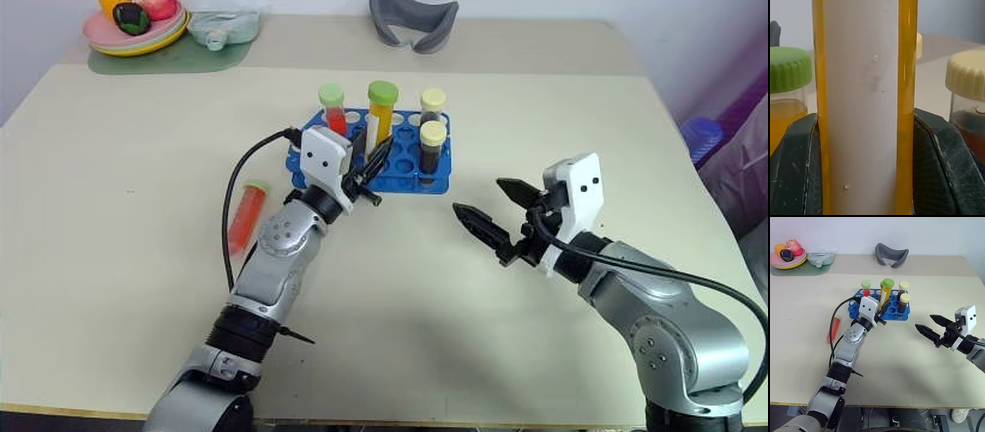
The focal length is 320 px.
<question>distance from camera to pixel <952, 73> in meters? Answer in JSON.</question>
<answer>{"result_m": 0.141}</answer>
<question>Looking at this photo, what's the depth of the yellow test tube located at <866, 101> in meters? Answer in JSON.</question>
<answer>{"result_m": 0.076}</answer>
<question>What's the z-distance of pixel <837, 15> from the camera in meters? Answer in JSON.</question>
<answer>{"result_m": 0.072}</answer>
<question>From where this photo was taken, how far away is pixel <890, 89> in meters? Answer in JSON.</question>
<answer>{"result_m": 0.077}</answer>
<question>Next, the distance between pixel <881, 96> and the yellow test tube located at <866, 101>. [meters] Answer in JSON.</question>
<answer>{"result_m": 0.004}</answer>
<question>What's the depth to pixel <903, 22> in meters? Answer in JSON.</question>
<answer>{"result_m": 0.075}</answer>
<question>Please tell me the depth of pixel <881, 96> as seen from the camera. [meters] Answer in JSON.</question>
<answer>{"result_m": 0.076}</answer>
